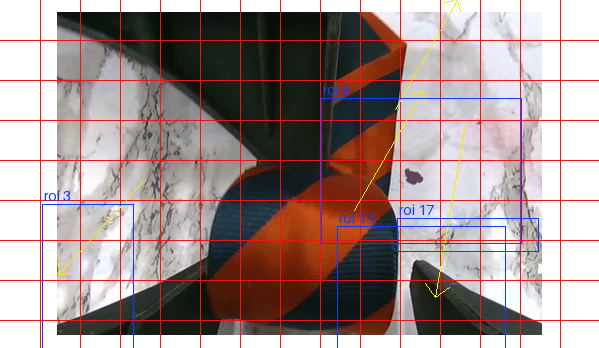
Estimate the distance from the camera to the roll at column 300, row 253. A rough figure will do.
~11 cm.
